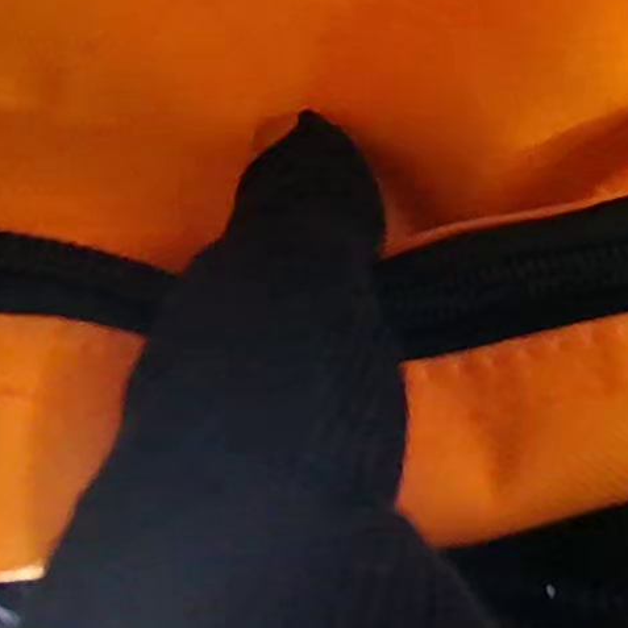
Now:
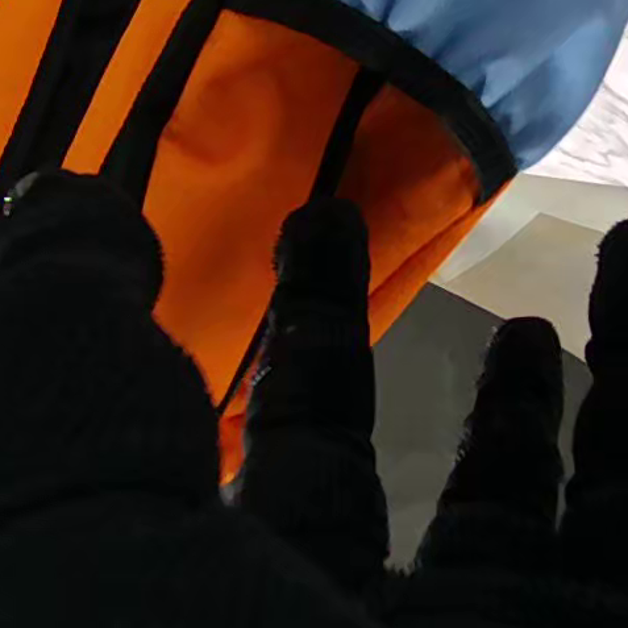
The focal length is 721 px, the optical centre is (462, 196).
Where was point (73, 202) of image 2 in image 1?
on the gripper
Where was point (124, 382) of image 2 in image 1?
on the gripper
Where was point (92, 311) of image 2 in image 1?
on the gripper
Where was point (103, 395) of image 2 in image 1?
on the gripper
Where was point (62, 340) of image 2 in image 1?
on the gripper
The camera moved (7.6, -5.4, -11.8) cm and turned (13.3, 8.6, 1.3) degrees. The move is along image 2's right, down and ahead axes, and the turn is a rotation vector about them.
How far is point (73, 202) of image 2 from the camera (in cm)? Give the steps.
Match in image 1: it moves with the camera, so can't triangulate
Depth ~ 8.1 cm
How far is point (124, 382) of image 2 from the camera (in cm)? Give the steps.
Match in image 1: it moves with the camera, so can't triangulate
Depth ~ 6.4 cm
